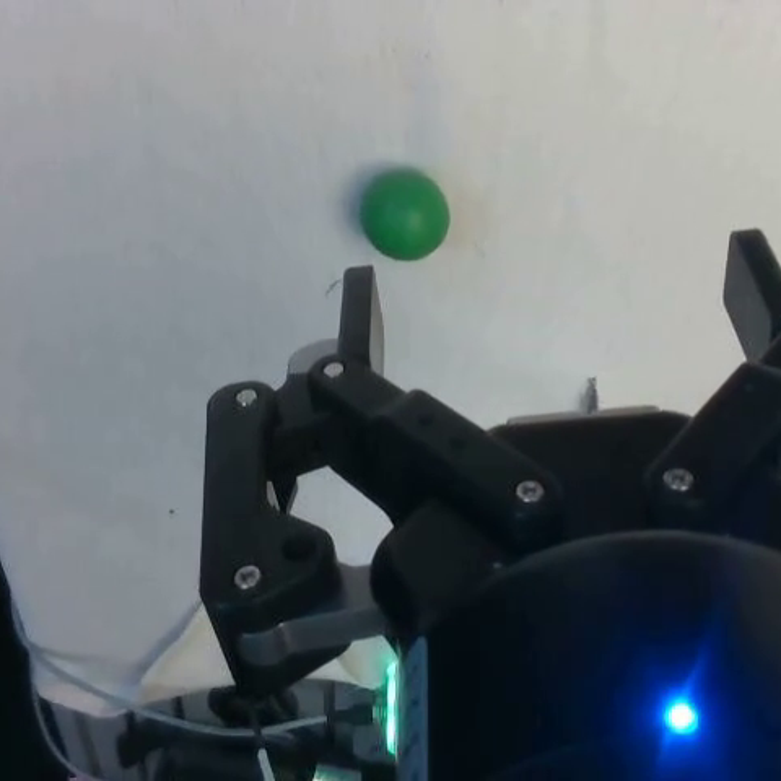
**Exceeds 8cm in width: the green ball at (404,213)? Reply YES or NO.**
NO

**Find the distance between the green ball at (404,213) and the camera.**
about 46.0cm

